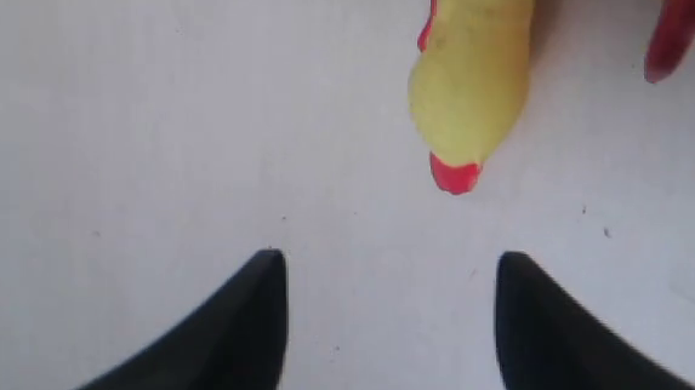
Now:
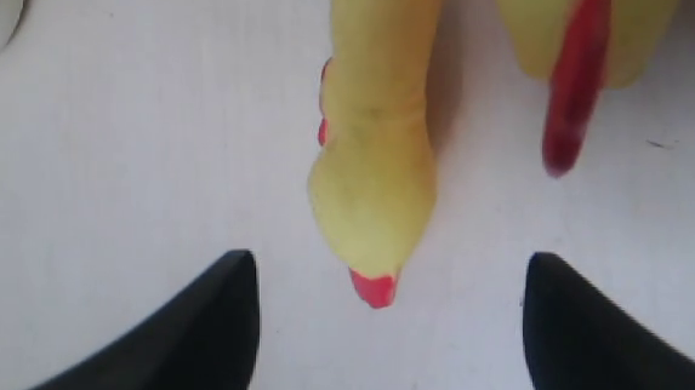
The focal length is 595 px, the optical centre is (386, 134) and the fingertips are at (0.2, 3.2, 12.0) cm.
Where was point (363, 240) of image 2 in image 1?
[456, 129]
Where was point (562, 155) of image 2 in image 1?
[667, 57]
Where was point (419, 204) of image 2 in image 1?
[511, 103]
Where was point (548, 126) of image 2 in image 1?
[659, 30]
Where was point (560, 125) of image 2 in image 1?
[675, 24]
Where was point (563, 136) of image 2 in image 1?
[674, 37]
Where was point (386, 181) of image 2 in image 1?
[487, 78]
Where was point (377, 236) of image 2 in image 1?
[470, 127]
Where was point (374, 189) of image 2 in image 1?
[475, 84]
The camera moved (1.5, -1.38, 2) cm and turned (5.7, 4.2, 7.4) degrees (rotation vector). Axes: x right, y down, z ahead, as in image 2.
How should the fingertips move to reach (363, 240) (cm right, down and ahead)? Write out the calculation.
Same point in image 1: (456, 129)
Lens distortion: small
Corrected for the turn = (456, 129) rotated by (-5.7, -4.2, -7.4) degrees = (415, 182)
Disparity in y = 182 − 240 = -58 px
Pixels from centre = 182 − 134 = 48 px
Depth = (focal length × move down − pixels from centre × move ahead) ÷ disparity = (595 × (-1.38) − 48 × 2) ÷ (-58) = (-821.1 − 96) ÷ (-58) = -917.1 ÷ (-58) = 15.8 cm
Right of the camera = (x − centre x) × depth ÷ focal length = (363 − 386) × 15.8 ÷ 595 = -0.6 cm
Down from the camera = (y − centre y) × depth ÷ focal length = (240 − 134) × 15.8 ÷ 595 = 2.8 cm
Offset = (right, down, depth) − fingertips = (-0.6, 2.8, 15.8) − (0.2, 3.2, 12.0) = (-0.8, -0.4, 3.8) cm
Between the fingers? no
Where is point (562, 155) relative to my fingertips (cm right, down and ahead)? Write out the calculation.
Same point in image 1: (667, 57)
Lens distortion: small
Corrected for the turn = (667, 57) rotated by (-5.7, -4.2, -7.4) degrees = (605, 87)
Disparity in y = 87 − 155 = -68 px
Pixels from centre = 87 − 134 = -47 px
Depth = (focal length × move down − pixels from centre × move ahead) ÷ disparity = (595 × (-1.38) − (-47) × 2) ÷ (-68) = (-821.1 − (-94)) ÷ (-68) = -727.1 ÷ (-68) = 10.7 cm
Right of the camera = (x − centre x) × depth ÷ focal length = (562 − 386) × 10.7 ÷ 595 = 3.2 cm
Down from the camera = (y − centre y) × depth ÷ focal length = (155 − 134) × 10.7 ÷ 595 = 0.4 cm
Offset = (right, down, depth) − fingertips = (3.2, 0.4, 10.7) − (0.2, 3.2, 12.0) = (3.0, -2.8, -1.3) cm
Between the fingers? no
